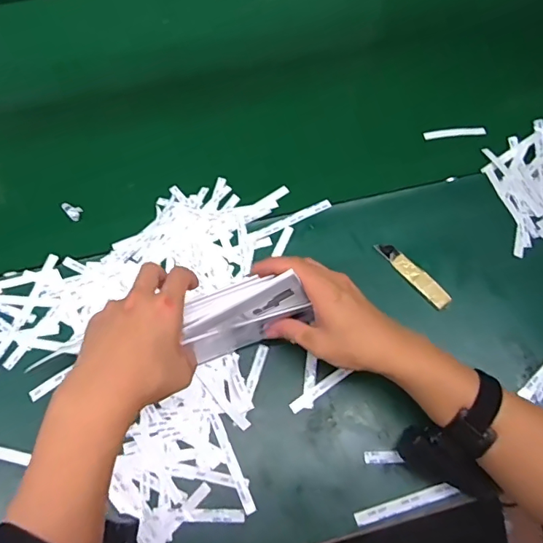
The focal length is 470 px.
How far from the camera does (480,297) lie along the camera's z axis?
0.558m

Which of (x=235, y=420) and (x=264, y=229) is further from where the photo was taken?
(x=264, y=229)

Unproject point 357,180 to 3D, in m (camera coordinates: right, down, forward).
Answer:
(0.219, -0.234, 1.190)

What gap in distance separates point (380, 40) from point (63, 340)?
2.924 ft

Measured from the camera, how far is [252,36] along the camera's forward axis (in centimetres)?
106.7

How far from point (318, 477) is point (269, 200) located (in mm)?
327

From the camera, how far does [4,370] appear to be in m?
0.516

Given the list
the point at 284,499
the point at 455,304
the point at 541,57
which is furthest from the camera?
the point at 541,57

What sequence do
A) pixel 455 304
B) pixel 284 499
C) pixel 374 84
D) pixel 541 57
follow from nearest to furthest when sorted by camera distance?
pixel 284 499, pixel 455 304, pixel 541 57, pixel 374 84

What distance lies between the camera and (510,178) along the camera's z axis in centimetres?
61.6

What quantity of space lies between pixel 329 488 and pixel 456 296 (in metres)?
0.261

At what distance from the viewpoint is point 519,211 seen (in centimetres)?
60.1

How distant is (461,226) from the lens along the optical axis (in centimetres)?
59.0

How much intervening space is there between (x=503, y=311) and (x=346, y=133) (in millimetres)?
722

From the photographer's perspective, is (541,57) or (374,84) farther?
(374,84)

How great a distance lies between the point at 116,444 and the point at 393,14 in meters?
0.985

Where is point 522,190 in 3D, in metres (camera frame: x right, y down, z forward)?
(0.325, -0.106, 0.608)

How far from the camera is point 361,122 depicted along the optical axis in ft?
3.715

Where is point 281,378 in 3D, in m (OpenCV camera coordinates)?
(0.011, 0.115, 0.513)

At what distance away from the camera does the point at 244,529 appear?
1.513ft

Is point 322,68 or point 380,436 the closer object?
point 380,436

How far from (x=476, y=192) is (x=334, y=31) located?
1.998ft

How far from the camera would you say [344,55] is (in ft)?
3.439
